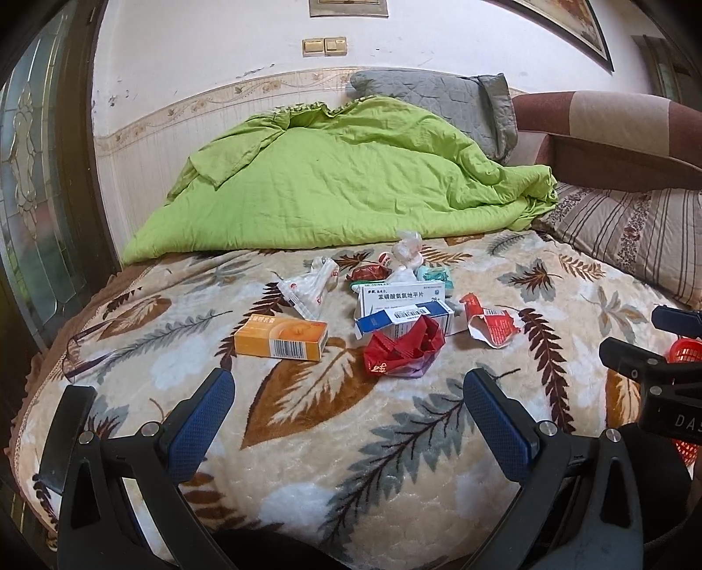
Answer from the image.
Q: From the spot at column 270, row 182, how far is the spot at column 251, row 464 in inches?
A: 24.8 in
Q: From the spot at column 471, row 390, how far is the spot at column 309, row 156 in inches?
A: 29.1 in
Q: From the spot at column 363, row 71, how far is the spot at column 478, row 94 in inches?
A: 18.1 in
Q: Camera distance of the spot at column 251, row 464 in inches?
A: 7.1 in
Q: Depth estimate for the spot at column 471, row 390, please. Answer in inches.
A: 3.9 in
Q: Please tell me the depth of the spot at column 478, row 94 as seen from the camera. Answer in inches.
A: 30.1 in
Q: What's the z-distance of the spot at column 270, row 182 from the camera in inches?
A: 24.8 in
